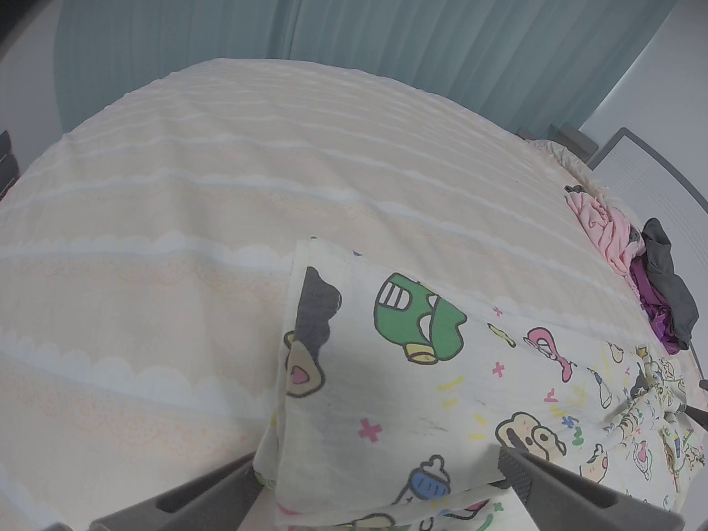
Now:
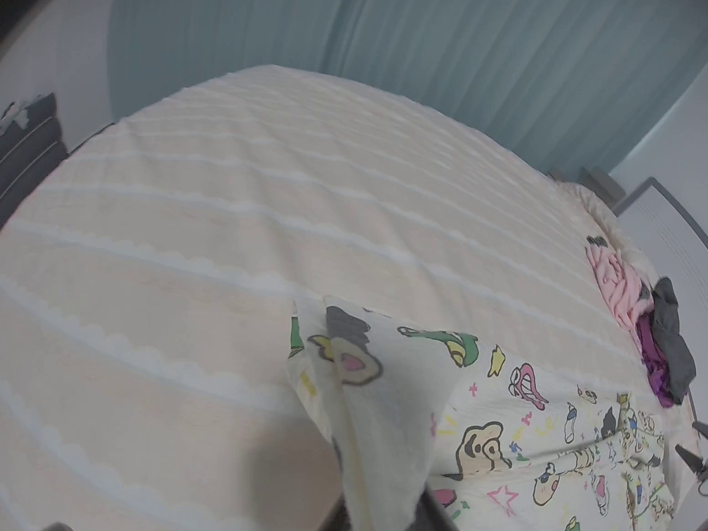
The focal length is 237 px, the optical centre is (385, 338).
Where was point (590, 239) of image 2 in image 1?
[568, 189]
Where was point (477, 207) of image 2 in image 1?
[438, 152]
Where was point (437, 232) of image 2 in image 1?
[390, 172]
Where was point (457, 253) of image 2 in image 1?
[416, 191]
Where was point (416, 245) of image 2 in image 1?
[363, 184]
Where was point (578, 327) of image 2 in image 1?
[573, 269]
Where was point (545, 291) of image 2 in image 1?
[529, 231]
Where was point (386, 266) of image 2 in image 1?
[322, 206]
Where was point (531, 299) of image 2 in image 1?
[515, 238]
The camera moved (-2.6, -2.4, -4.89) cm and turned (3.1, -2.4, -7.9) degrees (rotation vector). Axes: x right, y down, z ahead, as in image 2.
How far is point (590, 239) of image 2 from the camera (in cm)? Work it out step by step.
Match in image 1: (568, 189)
Lens distortion: too large to triangulate
Depth by eye ≈ 58.0 cm
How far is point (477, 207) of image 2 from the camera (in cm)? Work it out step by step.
Match in image 1: (438, 152)
Lens distortion: too large to triangulate
Depth by eye ≈ 33.7 cm
